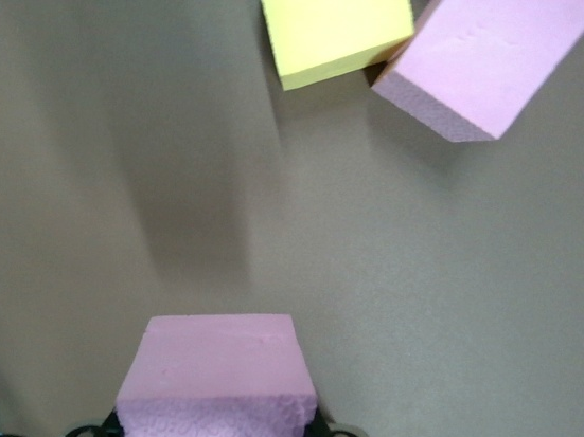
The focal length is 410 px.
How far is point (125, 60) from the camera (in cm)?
25.5
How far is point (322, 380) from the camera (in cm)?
30.0
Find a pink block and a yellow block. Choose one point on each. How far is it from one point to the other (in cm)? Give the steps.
Pink block: pixel (215, 402), depth ≈ 11.8 cm
Yellow block: pixel (323, 39), depth ≈ 18.7 cm
Difference in the image plane ≈ 14.9 cm
Depth difference = 18.7 - 11.8 = 6.9 cm
Distance = sqrt(difference in the image plane^2 + depth difference^2) = sqrt(14.9^2 + 6.9^2) = 16.4 cm
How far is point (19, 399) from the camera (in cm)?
33.3
